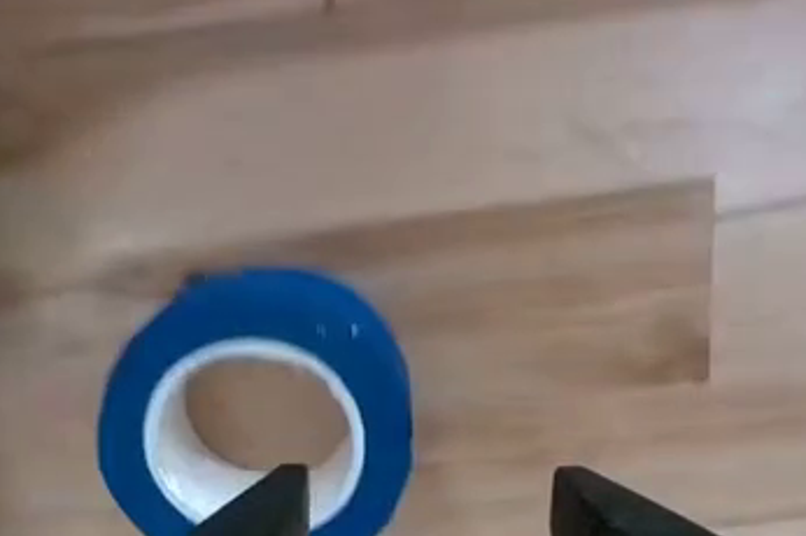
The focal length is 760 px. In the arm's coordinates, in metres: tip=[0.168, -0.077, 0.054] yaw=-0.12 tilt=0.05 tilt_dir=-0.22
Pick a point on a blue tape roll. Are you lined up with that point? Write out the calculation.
Blue tape roll: at (257, 418)
Spot straight below the gripper: (403, 406)
Offset right in the picture ≈ -0.031 m
Offset up in the picture ≈ -0.014 m
Picture right, in the arm's axes = (cos(yaw), sin(yaw)) = (cos(-0.12), sin(-0.12)) = (0.993, -0.120)
Picture up, in the arm's axes = (-sin(yaw), cos(yaw)) = (0.120, 0.993)
Move = offset right × picture right + offset up × picture up = -0.031 × (0.993, -0.120) + (-0.014) × (0.120, 0.993) = (-0.032, -0.010) m
New position = tip + move = (0.168, -0.077) + (-0.032, -0.010) = (0.136, -0.087) m
Length of the move = √((-0.032)² + (-0.010)²) = 0.034 m
Lined up (within 0.02 m)? 0.034 ≥ 0.02, so no
